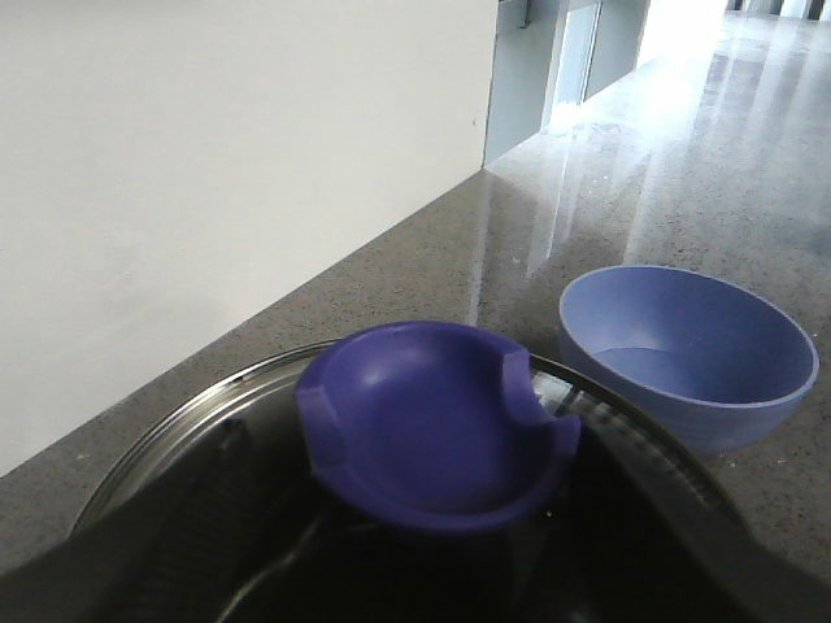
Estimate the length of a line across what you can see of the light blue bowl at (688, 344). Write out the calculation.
Real size: about 15.2 cm
Edge pixels: (582, 276), (789, 414)
Size in the image = sqrt((789 - 582)^2 + (414 - 276)^2) = 249 px
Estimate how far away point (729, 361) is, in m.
0.438
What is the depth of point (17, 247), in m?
0.315
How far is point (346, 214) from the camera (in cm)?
55.6
